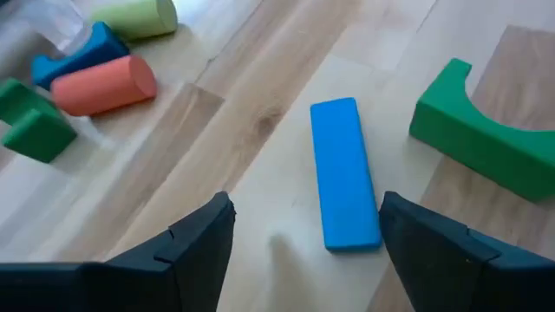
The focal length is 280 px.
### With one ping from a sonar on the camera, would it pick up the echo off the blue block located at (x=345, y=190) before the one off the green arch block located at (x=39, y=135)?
yes

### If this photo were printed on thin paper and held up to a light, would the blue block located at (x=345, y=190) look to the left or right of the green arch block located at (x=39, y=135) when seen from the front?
right

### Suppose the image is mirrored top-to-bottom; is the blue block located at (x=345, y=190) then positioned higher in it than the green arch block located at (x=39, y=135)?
yes

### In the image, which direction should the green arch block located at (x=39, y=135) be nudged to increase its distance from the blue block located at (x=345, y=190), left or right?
left

